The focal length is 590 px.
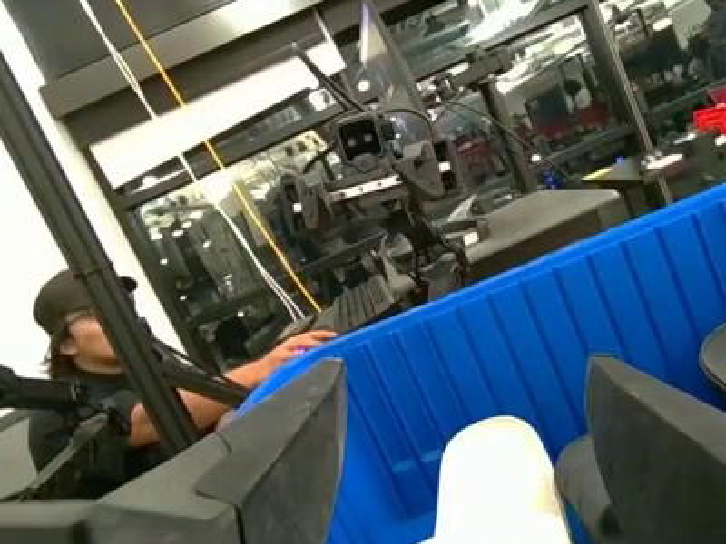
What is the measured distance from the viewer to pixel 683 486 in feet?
0.229

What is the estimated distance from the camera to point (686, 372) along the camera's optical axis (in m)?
0.469

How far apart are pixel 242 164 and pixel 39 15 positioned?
1436mm

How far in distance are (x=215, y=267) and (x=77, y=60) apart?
58.34 inches

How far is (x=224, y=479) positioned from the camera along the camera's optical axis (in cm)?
6.4

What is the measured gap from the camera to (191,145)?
150.48 inches

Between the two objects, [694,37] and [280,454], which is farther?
[694,37]

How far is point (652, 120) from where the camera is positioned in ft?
13.002

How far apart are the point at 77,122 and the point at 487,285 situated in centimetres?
389.5

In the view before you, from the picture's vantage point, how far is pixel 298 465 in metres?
0.076

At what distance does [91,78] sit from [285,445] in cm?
415.7

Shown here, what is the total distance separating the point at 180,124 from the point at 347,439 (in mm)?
3645

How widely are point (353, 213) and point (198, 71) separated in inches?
137.94

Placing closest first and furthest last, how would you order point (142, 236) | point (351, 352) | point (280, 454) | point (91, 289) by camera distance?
point (280, 454)
point (351, 352)
point (91, 289)
point (142, 236)

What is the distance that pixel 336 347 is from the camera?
1.621 ft

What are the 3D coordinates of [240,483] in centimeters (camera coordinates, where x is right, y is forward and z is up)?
(-1.3, 6.3, -2.2)

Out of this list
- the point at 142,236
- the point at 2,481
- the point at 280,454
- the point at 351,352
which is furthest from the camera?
the point at 142,236

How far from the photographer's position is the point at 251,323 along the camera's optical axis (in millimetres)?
3843

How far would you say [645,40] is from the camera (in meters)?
3.920

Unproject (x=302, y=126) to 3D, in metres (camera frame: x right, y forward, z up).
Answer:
(-0.397, 4.021, 0.979)

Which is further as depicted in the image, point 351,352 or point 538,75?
point 538,75

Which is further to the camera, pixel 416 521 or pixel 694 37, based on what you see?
pixel 694 37

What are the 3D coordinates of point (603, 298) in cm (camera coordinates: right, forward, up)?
(19.9, 47.1, -2.2)
